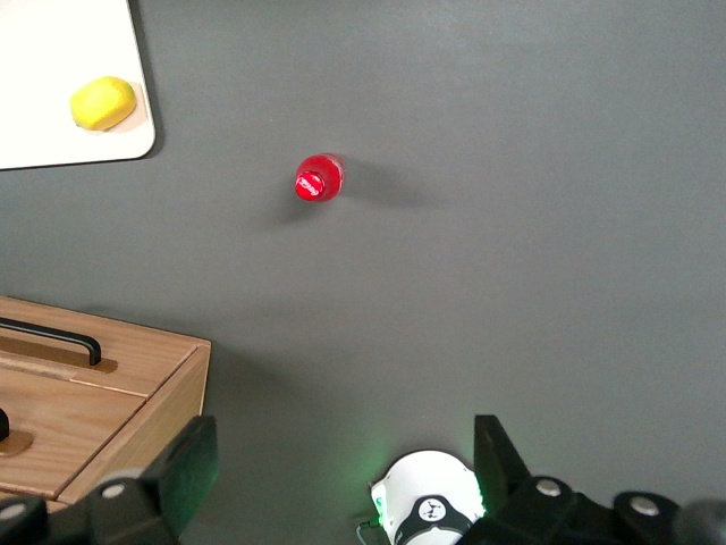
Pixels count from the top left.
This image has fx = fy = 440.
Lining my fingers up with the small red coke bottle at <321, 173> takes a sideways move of 4 centimetres to the left.
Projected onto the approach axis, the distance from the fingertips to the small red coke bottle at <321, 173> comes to 29 centimetres.
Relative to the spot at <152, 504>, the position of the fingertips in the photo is higher.
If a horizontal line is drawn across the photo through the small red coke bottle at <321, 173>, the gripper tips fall below it.
